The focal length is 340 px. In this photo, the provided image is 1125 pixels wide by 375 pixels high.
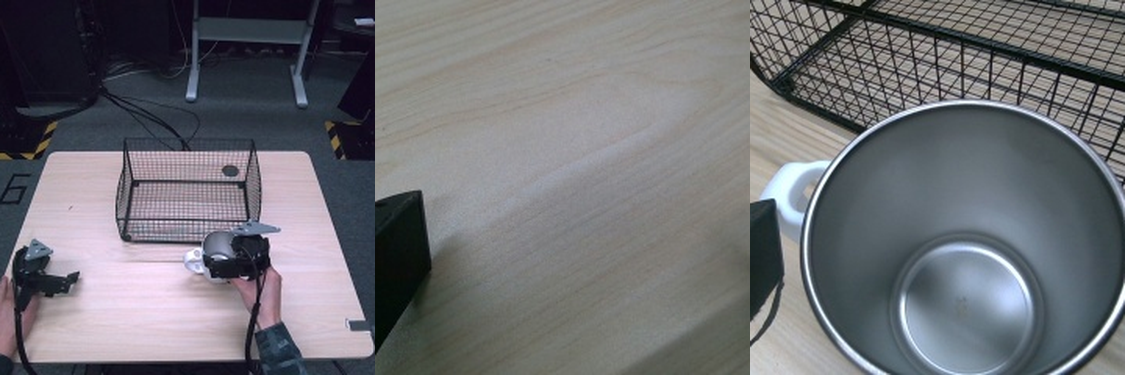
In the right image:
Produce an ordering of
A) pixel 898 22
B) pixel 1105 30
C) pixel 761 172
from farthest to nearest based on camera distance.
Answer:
pixel 1105 30
pixel 761 172
pixel 898 22

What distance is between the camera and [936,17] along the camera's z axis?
31.8 cm

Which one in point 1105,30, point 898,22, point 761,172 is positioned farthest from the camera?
point 1105,30

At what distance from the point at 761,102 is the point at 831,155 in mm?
99

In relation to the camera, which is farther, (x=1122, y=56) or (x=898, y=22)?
(x=1122, y=56)

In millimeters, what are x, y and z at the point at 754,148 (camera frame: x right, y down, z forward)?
(-141, -29, 251)

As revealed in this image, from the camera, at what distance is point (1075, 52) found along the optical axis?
0.27m

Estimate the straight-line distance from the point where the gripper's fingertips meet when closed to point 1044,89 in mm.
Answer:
172

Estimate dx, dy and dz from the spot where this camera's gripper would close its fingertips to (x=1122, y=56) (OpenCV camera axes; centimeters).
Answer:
(13.7, -10.4, 15.0)

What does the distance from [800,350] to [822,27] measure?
297mm

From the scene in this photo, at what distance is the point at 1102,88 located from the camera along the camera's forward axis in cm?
24.6

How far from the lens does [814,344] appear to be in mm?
170

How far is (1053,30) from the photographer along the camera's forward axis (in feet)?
0.94

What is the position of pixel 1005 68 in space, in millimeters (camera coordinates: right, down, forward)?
(52, -93, 267)

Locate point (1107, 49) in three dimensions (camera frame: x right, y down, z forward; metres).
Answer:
(0.130, -0.106, 0.269)

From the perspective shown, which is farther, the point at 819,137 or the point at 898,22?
the point at 819,137

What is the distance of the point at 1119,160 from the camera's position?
0.21 m

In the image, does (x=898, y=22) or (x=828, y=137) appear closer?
(x=898, y=22)

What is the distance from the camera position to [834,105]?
0.857ft

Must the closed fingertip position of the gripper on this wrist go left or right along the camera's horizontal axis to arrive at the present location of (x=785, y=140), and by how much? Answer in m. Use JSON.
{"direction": "left", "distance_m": 0.119}

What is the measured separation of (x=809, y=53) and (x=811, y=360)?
26.0 cm

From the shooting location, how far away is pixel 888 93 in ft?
0.87

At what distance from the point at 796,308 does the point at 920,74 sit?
19.4 cm

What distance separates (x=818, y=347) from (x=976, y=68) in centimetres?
22.0

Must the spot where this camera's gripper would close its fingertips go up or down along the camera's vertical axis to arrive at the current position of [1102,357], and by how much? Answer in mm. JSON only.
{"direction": "down", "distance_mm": 70}

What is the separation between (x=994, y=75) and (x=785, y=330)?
22.2cm

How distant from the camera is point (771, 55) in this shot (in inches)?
12.33
